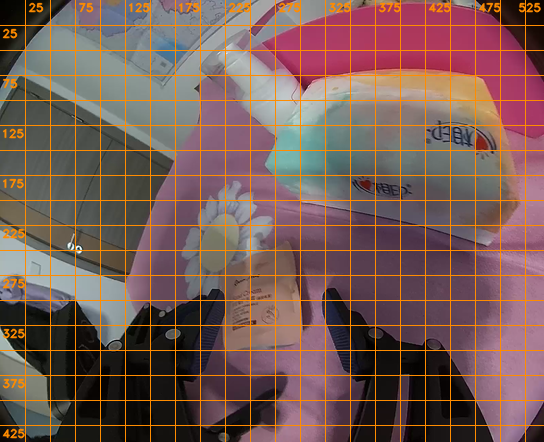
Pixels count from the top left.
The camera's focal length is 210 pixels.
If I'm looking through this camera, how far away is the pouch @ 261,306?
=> approximately 128 mm
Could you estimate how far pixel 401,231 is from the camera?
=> approximately 98 mm
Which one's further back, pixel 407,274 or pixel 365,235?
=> pixel 365,235
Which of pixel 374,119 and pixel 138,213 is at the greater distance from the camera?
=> pixel 138,213
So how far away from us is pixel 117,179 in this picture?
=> approximately 1003 mm
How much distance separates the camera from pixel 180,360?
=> approximately 61 mm
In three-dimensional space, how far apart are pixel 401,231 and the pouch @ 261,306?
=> approximately 94 mm
